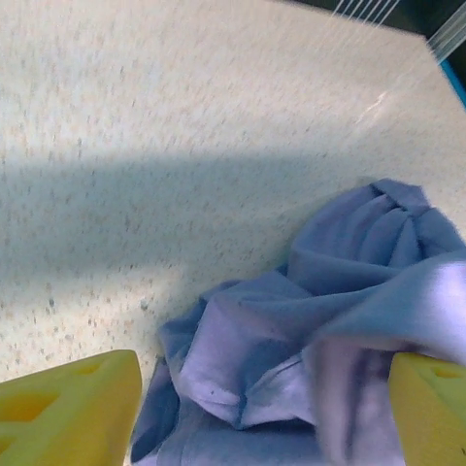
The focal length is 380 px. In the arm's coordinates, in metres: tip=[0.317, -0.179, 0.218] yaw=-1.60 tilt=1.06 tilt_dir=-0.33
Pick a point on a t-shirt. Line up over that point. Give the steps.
T-shirt: at (269, 341)
Where the gripper would land: (123, 414)
Error right in the picture ≈ 0.065 m
Error up in the picture ≈ 0.039 m
Picture right, in the arm's axes = (cos(yaw), sin(yaw)) = (cos(-1.60), sin(-1.60)) = (-0.029, -1.000)
Picture up, in the arm's axes = (-sin(yaw), cos(yaw)) = (1.000, -0.029)
Move = error right * picture right + error up * picture up = 0.065 * (-0.029, -1.000) + 0.039 * (1.000, -0.029) = (0.037, -0.066) m
Goal = tip + move = (0.317, -0.179) + (0.037, -0.066) = (0.354, -0.245) m
Distance to move = sqrt(0.037^2 + (-0.066)^2) = 0.076 m
Lined up already (within 0.02 m)? 0.076 >= 0.02, so no
